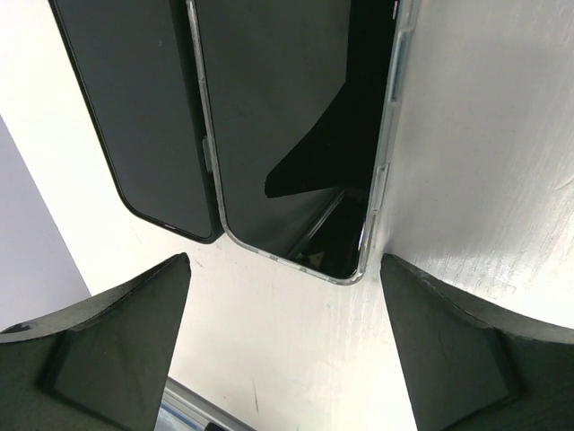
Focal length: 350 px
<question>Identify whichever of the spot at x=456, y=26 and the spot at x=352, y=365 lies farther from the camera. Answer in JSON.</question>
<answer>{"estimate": "spot at x=352, y=365"}</answer>
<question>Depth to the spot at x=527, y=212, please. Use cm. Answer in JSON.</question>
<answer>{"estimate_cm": 10.7}</answer>
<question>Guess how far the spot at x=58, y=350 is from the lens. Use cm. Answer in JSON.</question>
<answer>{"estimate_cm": 6.5}</answer>
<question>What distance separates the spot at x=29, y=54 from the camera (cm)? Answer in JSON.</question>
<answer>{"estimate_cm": 19.4}</answer>
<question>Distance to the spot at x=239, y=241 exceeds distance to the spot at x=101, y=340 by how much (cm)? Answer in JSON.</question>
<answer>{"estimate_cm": 9.9}</answer>
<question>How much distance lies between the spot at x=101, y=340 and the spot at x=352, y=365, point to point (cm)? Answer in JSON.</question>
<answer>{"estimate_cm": 15.4}</answer>
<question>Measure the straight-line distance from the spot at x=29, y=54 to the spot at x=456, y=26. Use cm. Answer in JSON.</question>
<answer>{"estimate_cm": 21.9}</answer>
